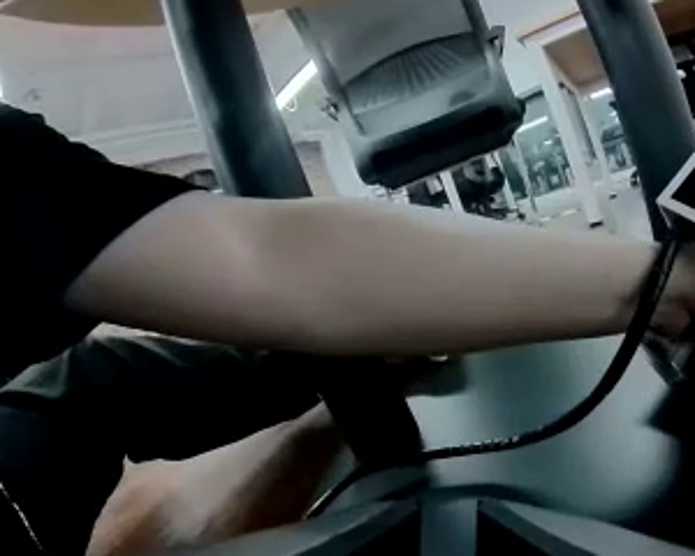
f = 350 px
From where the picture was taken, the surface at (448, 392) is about 377 mm away.
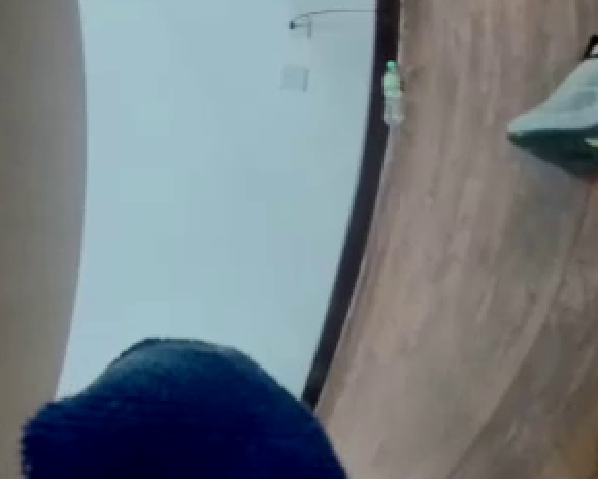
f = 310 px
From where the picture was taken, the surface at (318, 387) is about 1397 mm away.
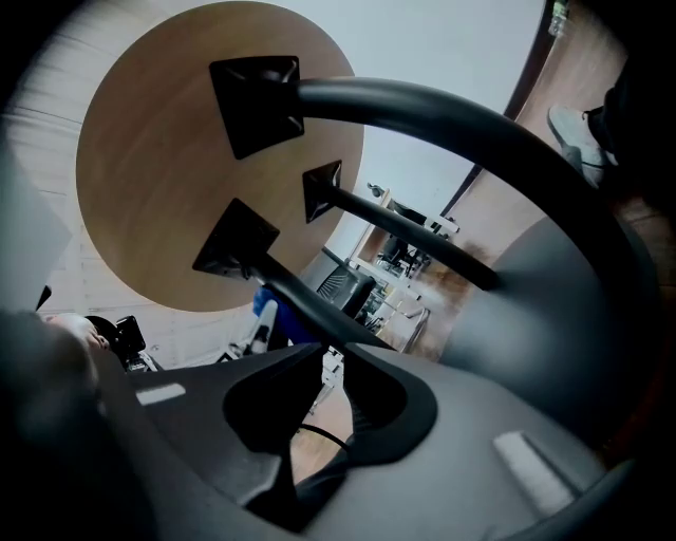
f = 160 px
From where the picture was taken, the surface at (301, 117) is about 336 mm away.
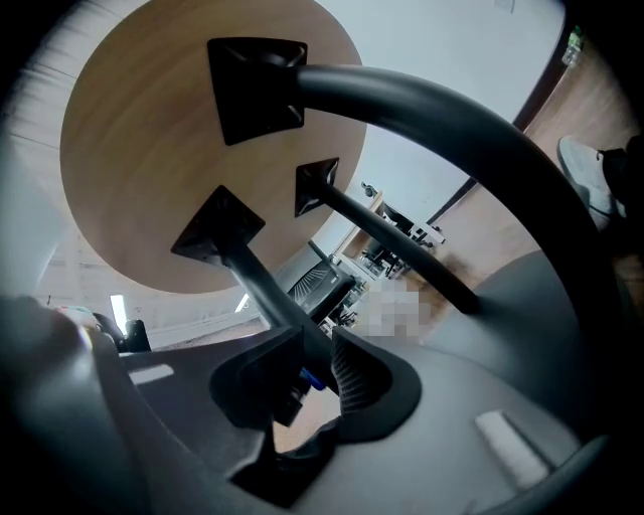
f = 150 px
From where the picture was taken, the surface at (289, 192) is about 486 mm away.
